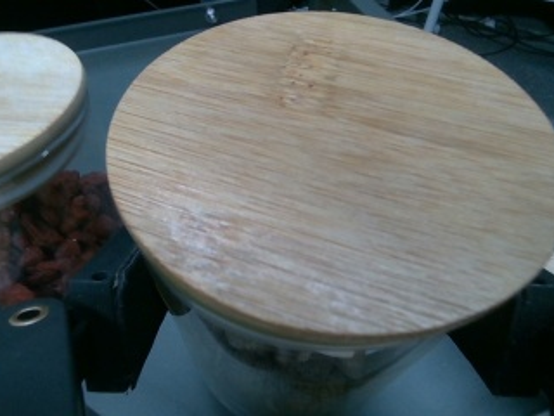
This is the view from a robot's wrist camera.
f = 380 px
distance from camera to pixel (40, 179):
4in
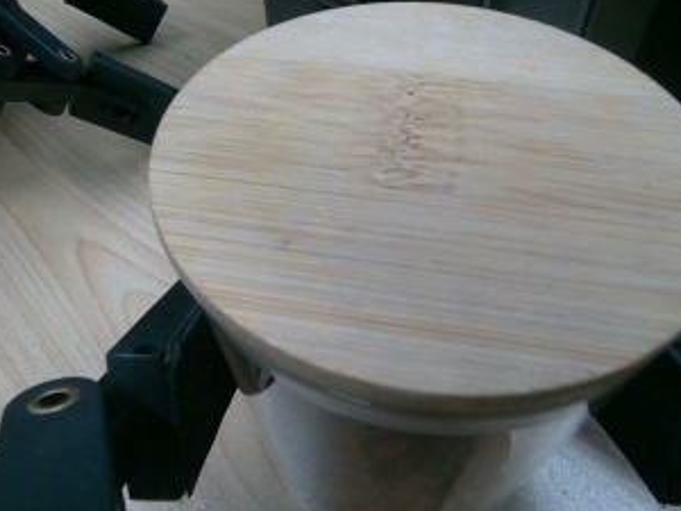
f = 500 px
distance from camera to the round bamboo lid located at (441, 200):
2in
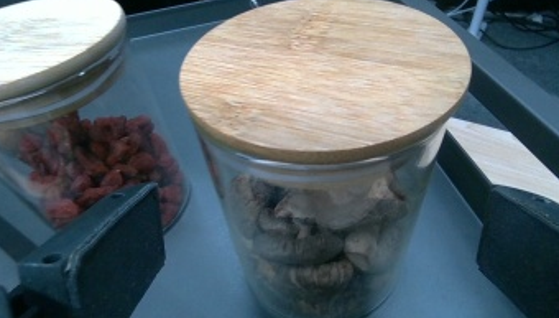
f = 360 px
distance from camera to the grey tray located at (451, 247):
6in
